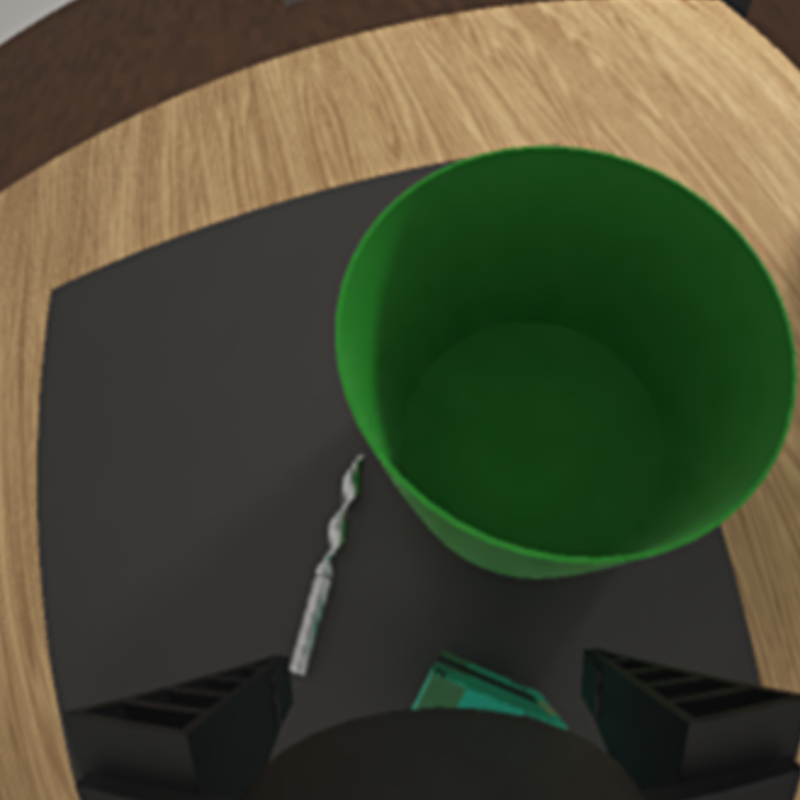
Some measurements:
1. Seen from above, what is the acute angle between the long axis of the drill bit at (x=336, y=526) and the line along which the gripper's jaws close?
Around 74 degrees.
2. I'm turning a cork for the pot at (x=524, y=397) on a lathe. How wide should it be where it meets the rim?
Around 13.5 centimetres.
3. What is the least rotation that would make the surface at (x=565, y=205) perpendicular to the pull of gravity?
Around 89 degrees.
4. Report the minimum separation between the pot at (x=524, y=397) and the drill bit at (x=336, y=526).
Around 1.5 centimetres.
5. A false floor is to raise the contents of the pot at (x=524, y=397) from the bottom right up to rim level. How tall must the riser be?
Around 11.9 centimetres.
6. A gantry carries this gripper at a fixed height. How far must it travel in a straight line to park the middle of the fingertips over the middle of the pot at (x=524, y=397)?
Around 10.7 centimetres.
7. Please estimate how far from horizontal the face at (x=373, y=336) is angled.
Around 89 degrees.
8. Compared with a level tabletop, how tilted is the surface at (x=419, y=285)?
Around 89 degrees.
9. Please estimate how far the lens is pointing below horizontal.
Around 67 degrees.
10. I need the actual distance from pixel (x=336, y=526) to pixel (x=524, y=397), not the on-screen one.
Around 10.9 centimetres.
